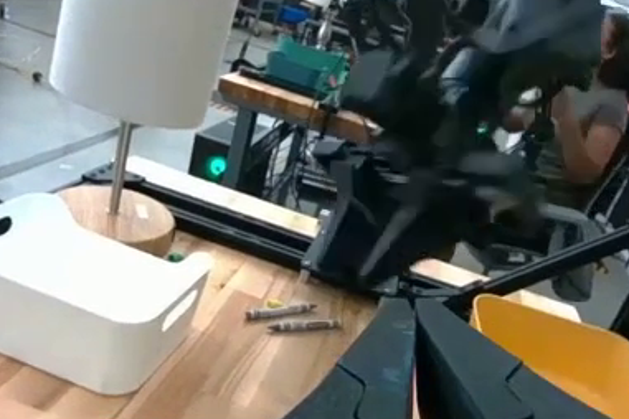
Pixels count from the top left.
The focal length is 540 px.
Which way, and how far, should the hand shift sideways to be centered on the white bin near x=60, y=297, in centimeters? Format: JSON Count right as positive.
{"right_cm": -24.0}

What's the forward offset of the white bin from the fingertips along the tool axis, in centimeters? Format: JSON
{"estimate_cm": 25.9}

